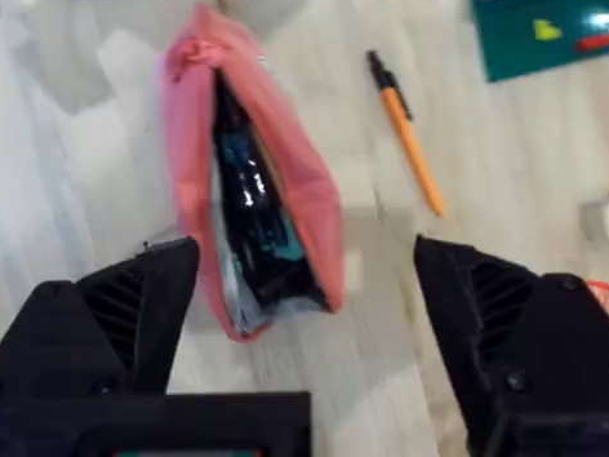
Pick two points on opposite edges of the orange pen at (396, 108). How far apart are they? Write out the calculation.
Actual size ≈ 14.5 cm
Edge pixels: (372, 51), (441, 216)
Size in pixels = √((441 − 372)² + (216 − 51)²) = 179 px
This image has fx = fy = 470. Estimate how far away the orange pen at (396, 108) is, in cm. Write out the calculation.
Depth = focal length × actual size ÷ size in pixels = 470 × 14.5 ÷ 179 = 38.1 cm
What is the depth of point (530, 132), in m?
0.400
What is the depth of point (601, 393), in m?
0.104
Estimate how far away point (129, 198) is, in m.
0.369
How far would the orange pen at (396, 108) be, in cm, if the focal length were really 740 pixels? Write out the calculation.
Depth = focal length × actual size ÷ size in pixels = 740 × 14.5 ÷ 179 = 59.9 cm
